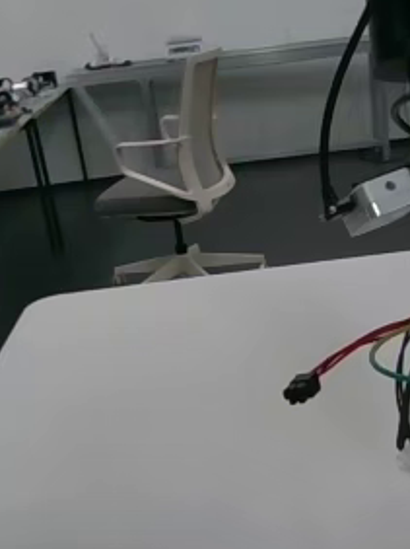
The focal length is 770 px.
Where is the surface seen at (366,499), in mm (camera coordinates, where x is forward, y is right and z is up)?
(655, 142, -198)

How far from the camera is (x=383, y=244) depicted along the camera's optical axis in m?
3.471

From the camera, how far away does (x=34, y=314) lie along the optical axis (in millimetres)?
1224

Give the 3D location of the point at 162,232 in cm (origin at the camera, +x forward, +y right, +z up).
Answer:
(395.6, -21.1, 20.9)

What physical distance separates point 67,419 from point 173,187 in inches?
79.22

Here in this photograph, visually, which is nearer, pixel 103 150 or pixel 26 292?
pixel 26 292

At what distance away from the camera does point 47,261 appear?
3776 mm

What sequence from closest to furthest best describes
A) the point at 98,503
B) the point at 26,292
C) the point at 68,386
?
the point at 98,503 < the point at 68,386 < the point at 26,292

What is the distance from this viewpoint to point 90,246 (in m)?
3.910

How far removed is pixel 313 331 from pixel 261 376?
0.132 meters

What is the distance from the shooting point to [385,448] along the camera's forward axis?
2.365 feet

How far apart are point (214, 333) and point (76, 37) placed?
13.453ft

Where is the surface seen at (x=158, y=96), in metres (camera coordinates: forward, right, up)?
(4.759, -0.275, 1.079)

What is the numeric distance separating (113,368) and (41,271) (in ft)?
9.057

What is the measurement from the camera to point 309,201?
4.143 m

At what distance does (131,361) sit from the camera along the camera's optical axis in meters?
0.996

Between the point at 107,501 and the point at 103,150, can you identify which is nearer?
the point at 107,501

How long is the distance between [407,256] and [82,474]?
0.672m

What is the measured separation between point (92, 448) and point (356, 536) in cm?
31.2

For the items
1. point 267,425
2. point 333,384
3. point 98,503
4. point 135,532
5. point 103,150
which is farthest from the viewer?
point 103,150

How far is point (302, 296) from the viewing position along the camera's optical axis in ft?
3.658

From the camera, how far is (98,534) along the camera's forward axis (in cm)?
67.0
